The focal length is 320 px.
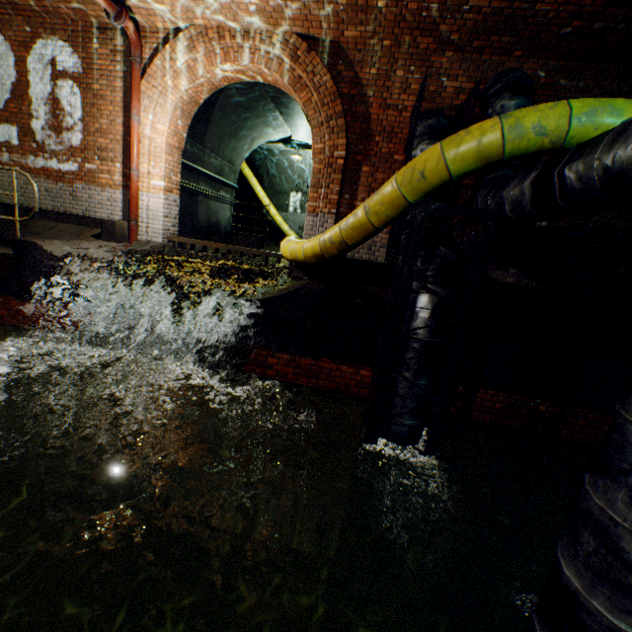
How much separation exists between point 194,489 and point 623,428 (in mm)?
6220

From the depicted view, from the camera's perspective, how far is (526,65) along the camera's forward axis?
5.41 m

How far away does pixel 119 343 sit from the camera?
5.38 meters

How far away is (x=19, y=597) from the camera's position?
479 cm

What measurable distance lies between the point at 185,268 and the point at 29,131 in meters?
4.58

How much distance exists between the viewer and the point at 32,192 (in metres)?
7.27

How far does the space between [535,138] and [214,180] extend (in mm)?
9589

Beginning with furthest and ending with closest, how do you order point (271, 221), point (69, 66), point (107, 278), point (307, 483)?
point (271, 221) > point (69, 66) > point (307, 483) > point (107, 278)

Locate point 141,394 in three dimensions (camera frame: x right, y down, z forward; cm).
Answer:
(-305, 137, 553)

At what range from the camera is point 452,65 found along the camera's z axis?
557cm

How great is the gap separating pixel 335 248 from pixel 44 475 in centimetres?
692

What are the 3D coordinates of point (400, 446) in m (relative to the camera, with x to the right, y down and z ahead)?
(0.98, 1.52, 3.67)

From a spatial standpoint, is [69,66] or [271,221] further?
[271,221]

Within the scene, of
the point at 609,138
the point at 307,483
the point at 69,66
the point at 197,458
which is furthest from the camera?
the point at 69,66

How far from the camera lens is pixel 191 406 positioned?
17.8 feet

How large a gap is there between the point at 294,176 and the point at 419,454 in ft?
48.1

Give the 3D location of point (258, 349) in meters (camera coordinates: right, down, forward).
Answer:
(-0.88, 0.50, 4.81)

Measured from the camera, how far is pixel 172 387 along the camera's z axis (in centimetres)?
541

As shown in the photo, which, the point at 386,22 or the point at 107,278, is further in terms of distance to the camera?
the point at 386,22

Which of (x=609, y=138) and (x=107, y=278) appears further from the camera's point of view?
(x=107, y=278)

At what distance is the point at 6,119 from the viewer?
6996mm

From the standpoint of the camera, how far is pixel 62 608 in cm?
473

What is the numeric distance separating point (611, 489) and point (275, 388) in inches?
155
